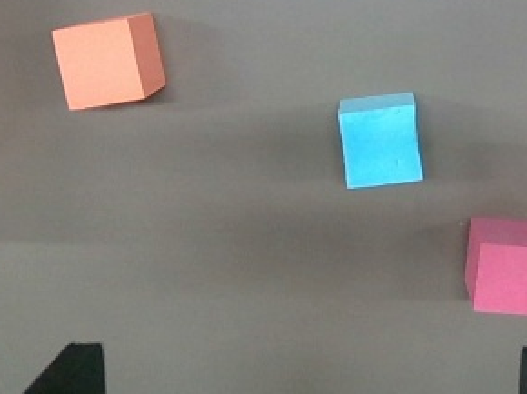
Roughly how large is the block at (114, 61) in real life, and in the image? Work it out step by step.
Actual size ≈ 7.6 cm
Opposite edges: (60, 71), (159, 53)
Size in pixels = √((159 - 60)² + (71 - 53)²) = 101 px
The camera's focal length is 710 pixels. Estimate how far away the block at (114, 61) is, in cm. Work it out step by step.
Distance from the camera = focal length × actual size / size in pixels = 710 × 7.6 / 101 = 53.4 cm
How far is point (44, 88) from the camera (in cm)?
59.7
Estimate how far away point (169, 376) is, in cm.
64.8
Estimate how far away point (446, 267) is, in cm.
62.2
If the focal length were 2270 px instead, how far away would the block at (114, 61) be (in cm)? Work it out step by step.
Distance from the camera = focal length × actual size / size in pixels = 2270 × 7.6 / 101 = 170.8 cm
